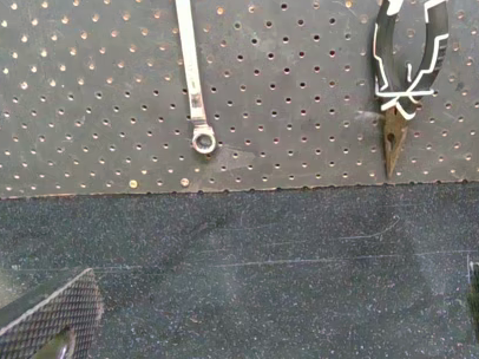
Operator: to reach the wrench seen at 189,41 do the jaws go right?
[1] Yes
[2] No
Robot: 2
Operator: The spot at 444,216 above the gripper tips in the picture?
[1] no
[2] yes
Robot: 2
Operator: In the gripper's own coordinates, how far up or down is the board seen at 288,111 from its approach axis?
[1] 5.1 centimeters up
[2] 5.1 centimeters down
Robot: 2
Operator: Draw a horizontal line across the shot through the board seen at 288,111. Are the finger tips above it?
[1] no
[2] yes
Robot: 1
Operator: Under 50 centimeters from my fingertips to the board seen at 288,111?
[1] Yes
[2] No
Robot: 1
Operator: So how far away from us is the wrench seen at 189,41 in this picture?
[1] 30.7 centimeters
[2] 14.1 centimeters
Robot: 1
